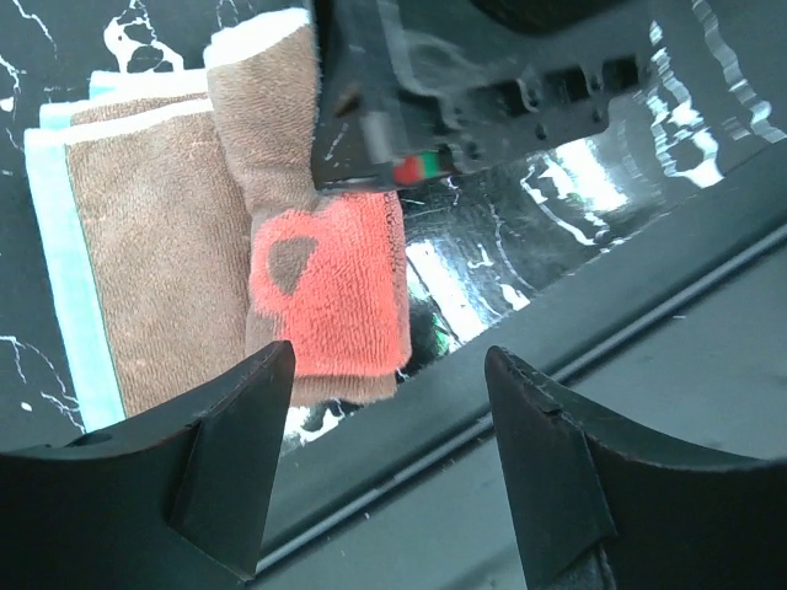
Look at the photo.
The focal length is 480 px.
> how far is the hand from the tan terry cloth @ x=160, y=202 at the finger tips
roughly 123 mm
